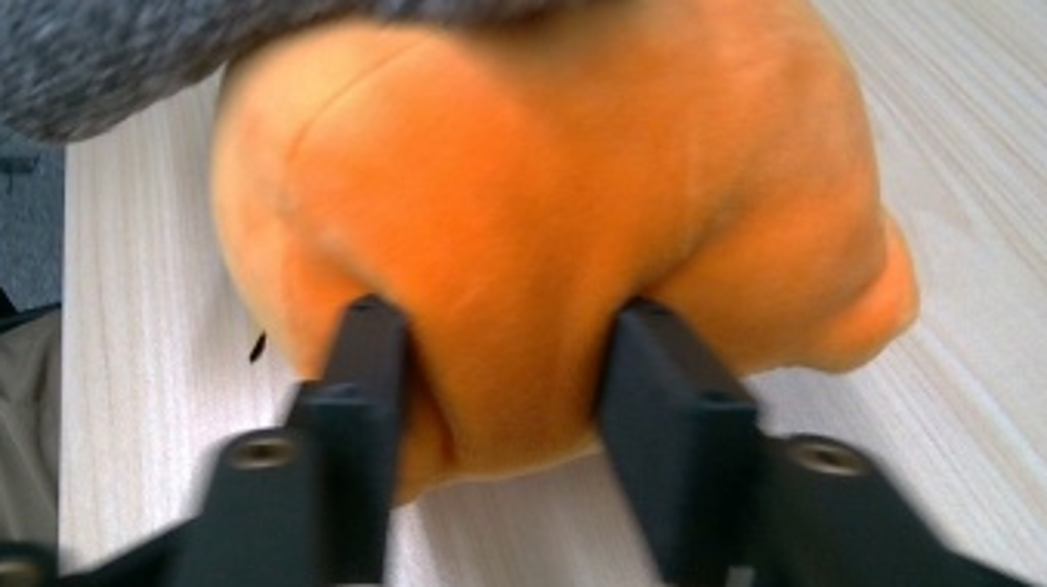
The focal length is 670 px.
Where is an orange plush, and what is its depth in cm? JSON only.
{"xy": [514, 174], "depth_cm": 8.5}
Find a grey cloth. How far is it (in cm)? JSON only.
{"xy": [109, 16], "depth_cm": 11.6}
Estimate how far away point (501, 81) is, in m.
0.084
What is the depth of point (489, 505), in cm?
16.2
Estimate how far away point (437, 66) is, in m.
0.084
